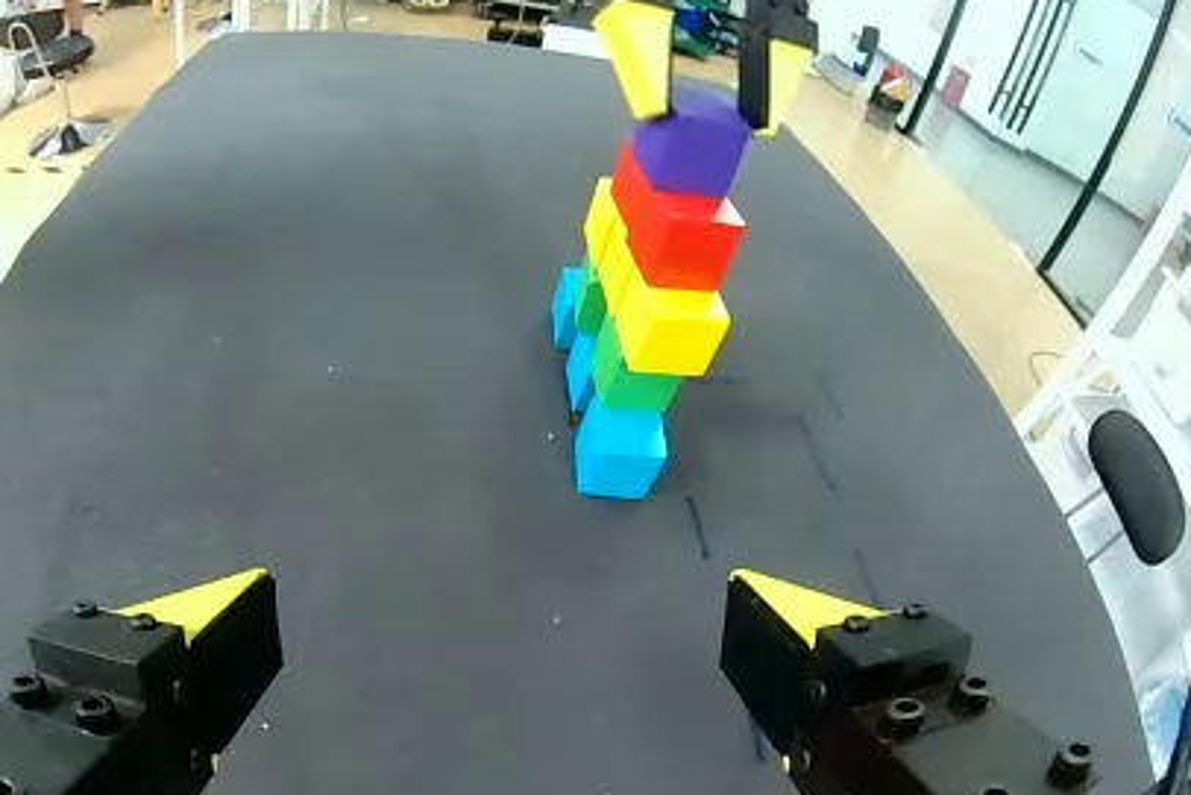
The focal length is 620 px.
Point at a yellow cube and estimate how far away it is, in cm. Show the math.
Location: (670, 327)
Endpoints: (656, 372), (674, 292)
Apparent size = sqrt((674 - 656)**2 + (372 - 292)**2) = 82 px
Real size ~ 2.9 cm
Depth = focal length * real size / apparent size = 620 * 2.9 / 82 = 21.9 cm
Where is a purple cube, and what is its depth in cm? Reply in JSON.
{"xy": [690, 151], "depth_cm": 19.2}
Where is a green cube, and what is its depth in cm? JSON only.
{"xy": [617, 385], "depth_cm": 23.5}
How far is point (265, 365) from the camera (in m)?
0.273
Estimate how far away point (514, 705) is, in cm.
18.8
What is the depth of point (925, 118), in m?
3.525
